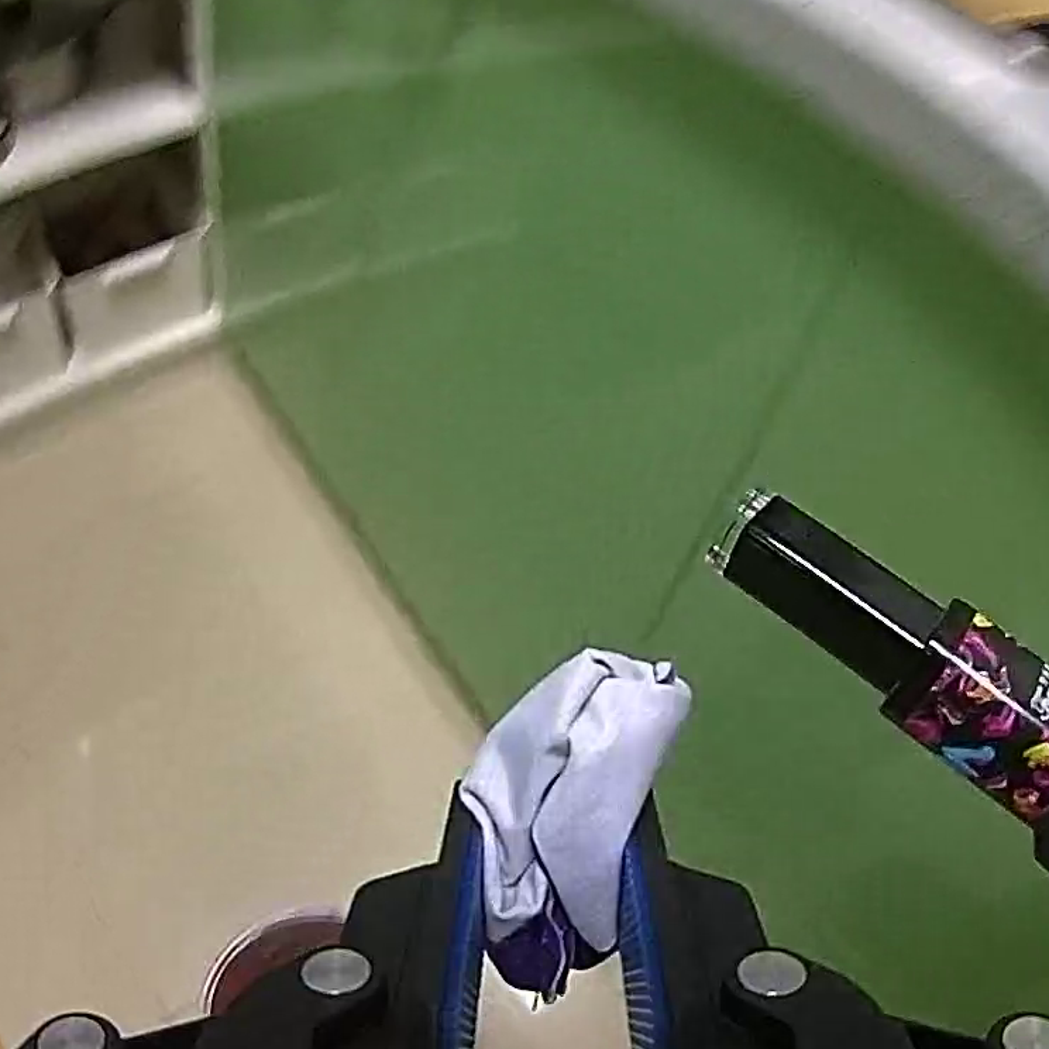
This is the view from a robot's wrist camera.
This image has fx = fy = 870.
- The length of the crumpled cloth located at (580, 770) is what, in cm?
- In real life, the crumpled cloth located at (580, 770) is about 5 cm long.
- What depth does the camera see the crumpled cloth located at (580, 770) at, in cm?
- The range from the camera to the crumpled cloth located at (580, 770) is 11 cm.
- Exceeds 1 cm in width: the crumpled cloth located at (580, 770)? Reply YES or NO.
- YES
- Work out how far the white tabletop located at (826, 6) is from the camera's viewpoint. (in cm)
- The white tabletop located at (826, 6) lies at roughly 25 cm from the camera.
